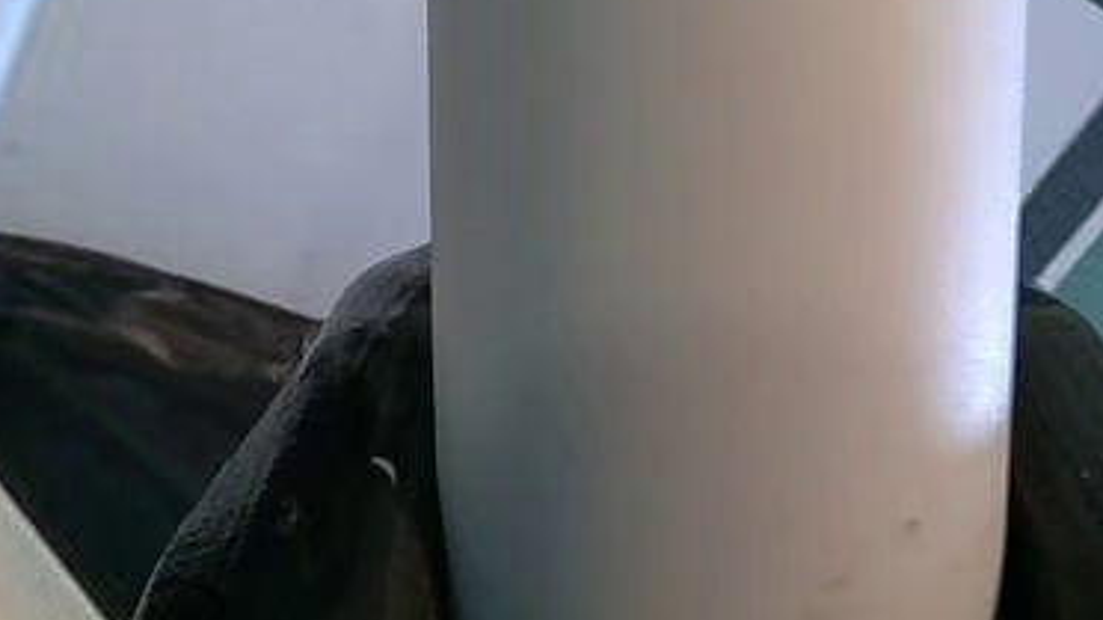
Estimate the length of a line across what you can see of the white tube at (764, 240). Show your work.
Physical size ≈ 3.1 cm
Endpoints: (437, 240), (1012, 240)
Size in the image = 1012 - 437 = 575 px
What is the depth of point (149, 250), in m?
0.594
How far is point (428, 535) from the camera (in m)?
0.063
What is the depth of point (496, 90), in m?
0.061
